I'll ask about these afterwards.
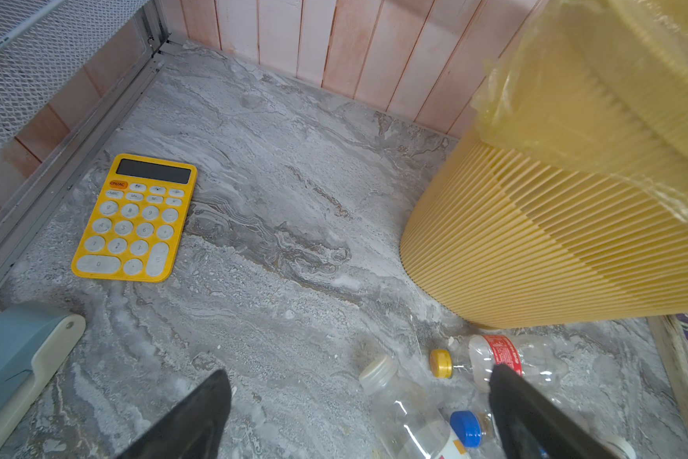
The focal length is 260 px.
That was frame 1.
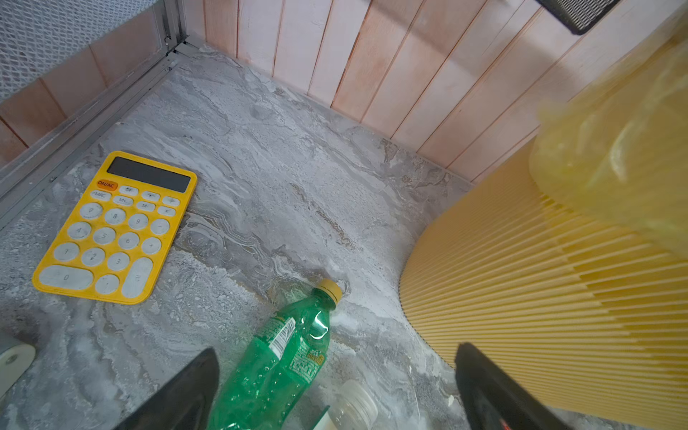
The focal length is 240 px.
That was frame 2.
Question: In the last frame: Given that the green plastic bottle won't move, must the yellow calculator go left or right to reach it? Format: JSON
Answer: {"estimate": "right"}

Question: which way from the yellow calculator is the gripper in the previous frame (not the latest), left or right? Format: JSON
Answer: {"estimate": "right"}

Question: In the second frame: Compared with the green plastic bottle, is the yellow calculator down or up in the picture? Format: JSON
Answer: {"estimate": "up"}

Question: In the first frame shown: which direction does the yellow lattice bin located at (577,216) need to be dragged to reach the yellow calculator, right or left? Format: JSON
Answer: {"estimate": "left"}

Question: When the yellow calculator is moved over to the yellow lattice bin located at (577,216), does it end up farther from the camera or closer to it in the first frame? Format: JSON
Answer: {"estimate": "closer"}

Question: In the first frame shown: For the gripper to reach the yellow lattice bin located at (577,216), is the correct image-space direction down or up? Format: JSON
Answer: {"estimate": "up"}

